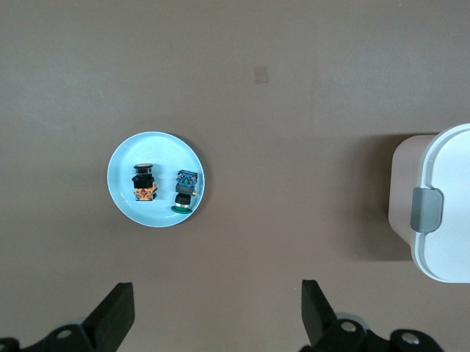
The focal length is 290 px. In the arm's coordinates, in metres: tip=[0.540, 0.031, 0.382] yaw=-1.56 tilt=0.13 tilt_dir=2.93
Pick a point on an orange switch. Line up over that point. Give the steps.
Orange switch: at (144, 183)
Going straight down, the gripper lands at: (237, 169)
Gap right in the picture ≈ -0.170 m
Gap up in the picture ≈ -0.018 m
Picture right, in the arm's axes = (cos(yaw), sin(yaw)) = (cos(-1.56), sin(-1.56)) = (0.011, -1.000)
Picture up, in the arm's axes = (-sin(yaw), cos(yaw)) = (1.000, 0.011)
Move = gap right × picture right + gap up × picture up = -0.170 × (0.011, -1.000) + (-0.018) × (1.000, 0.011) = (-0.020, 0.170) m
Target = tip + move = (0.540, 0.031) + (-0.020, 0.170) = (0.520, 0.201) m
Length of the move = √((-0.020)² + 0.170²) = 0.171 m
Lined up already (within 0.02 m)? 0.171 ≥ 0.02, so no
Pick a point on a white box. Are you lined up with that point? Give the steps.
White box: at (444, 213)
Going straight down, the gripper lands at: (237, 169)
Gap right in the picture ≈ 0.294 m
Gap up in the picture ≈ -0.040 m
Picture right, in the arm's axes = (cos(yaw), sin(yaw)) = (cos(-1.56), sin(-1.56)) = (0.011, -1.000)
Picture up, in the arm's axes = (-sin(yaw), cos(yaw)) = (1.000, 0.011)
Move = gap right × picture right + gap up × picture up = 0.294 × (0.011, -1.000) + (-0.040) × (1.000, 0.011) = (-0.037, -0.294) m
Target = tip + move = (0.540, 0.031) + (-0.037, -0.294) = (0.503, -0.263) m
Length of the move = √((-0.037)² + (-0.294)²) = 0.296 m
Lined up (within 0.02 m)? 0.296 ≥ 0.02, so no
